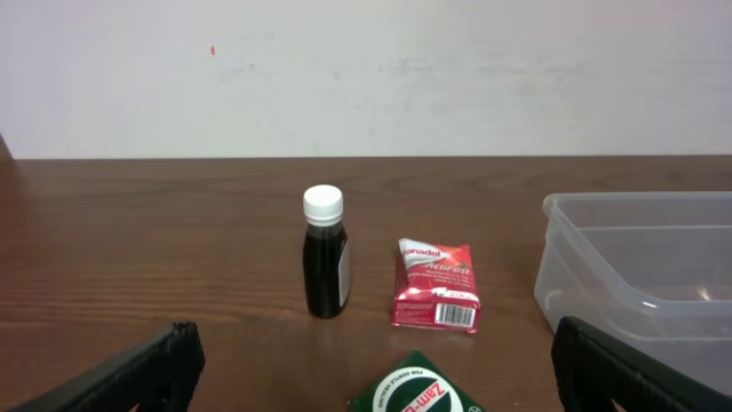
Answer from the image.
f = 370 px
Of the two upright gridlines in a rule-of-thirds overlay, which one, right or left, is closer to the container at (636,268)? right
If this photo were printed on thin paper and viewed from the back against a light, which side would the container at (636,268) be on, left or right? left
